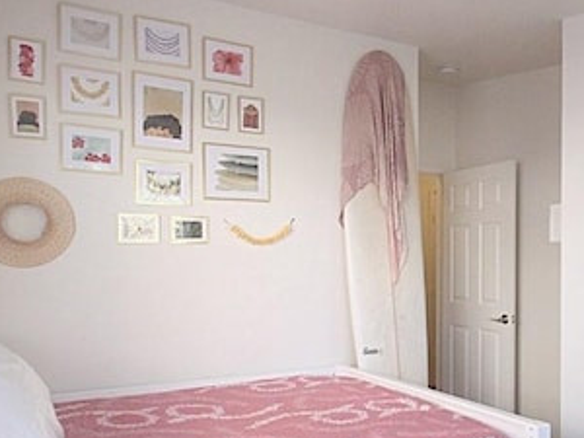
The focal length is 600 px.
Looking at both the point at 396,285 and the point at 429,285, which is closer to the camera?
the point at 396,285

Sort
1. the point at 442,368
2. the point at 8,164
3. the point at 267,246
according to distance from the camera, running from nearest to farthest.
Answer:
1. the point at 8,164
2. the point at 267,246
3. the point at 442,368

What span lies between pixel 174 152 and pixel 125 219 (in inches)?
15.7

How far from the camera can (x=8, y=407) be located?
1594 millimetres

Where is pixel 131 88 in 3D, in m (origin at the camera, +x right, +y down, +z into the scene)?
(-0.73, -0.60, 2.94)

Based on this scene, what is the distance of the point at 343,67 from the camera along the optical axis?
3.47 metres

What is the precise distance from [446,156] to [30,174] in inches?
116

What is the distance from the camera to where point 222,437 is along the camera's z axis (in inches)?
82.2

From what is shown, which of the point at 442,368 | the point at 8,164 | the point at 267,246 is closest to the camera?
the point at 8,164

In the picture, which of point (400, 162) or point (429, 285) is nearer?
point (400, 162)

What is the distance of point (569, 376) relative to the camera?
2.99 meters

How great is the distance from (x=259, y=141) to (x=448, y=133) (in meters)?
1.92

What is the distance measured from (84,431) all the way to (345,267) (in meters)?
1.68

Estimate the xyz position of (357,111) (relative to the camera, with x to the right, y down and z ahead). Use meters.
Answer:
(0.38, -0.60, 3.44)

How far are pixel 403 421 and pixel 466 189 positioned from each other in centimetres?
252

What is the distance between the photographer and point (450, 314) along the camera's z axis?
4503 mm

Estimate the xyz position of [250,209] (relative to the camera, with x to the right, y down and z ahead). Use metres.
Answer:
(-0.21, -0.04, 3.19)

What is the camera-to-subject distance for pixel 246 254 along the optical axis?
316cm

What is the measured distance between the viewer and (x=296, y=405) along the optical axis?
8.29ft

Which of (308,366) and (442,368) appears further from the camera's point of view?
(442,368)

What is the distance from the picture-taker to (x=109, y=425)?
2.25m

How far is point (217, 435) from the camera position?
6.93 feet

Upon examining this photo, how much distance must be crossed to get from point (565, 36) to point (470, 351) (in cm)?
229
